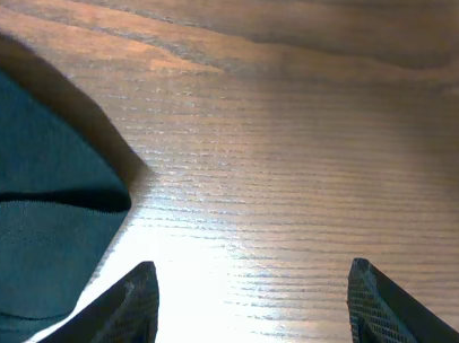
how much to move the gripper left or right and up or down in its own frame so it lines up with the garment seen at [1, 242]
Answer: 117 millimetres to the left; 37 millimetres down
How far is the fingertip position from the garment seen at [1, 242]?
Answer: 140 millimetres
